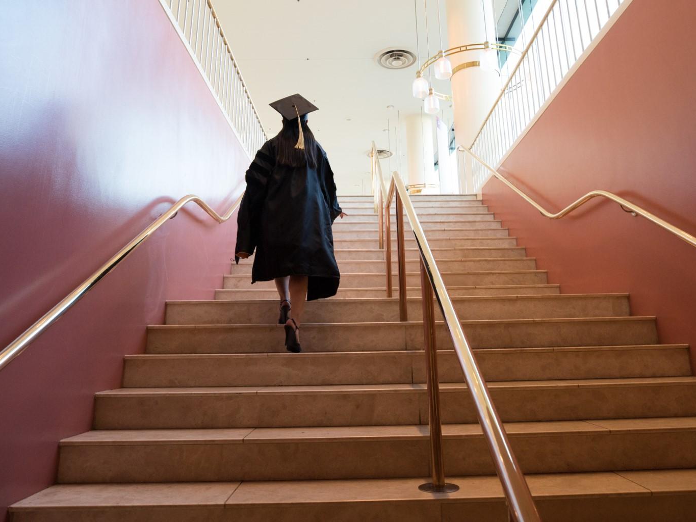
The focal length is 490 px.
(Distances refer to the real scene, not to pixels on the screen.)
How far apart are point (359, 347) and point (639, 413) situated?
1.32 meters

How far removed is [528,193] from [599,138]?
136 centimetres

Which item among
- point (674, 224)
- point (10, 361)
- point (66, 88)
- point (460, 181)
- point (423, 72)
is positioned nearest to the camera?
point (10, 361)

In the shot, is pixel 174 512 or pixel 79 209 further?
pixel 79 209

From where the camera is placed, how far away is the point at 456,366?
2.31 meters

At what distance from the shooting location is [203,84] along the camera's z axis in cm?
383

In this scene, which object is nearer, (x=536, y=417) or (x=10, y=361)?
(x=10, y=361)

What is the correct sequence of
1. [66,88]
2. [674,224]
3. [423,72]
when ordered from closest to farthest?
1. [66,88]
2. [674,224]
3. [423,72]

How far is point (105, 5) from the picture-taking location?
7.52 feet

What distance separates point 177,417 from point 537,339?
1825mm

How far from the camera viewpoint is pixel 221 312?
299 centimetres

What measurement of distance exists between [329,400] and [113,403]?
917mm

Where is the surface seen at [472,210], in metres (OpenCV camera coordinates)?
(1.54, -0.62, 6.11)

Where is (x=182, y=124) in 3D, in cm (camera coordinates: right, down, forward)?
(-112, -92, 333)

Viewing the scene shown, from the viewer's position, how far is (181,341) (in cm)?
268

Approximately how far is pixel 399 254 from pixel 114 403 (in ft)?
5.39

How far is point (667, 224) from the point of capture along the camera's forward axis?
2349mm

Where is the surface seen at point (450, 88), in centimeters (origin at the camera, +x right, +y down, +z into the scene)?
(233, -392, 1124)

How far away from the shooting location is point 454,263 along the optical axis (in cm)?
419

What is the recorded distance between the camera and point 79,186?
6.70ft

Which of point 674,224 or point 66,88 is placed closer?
point 66,88

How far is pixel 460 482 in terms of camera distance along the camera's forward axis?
67.5 inches

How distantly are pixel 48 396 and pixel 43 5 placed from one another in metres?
1.41
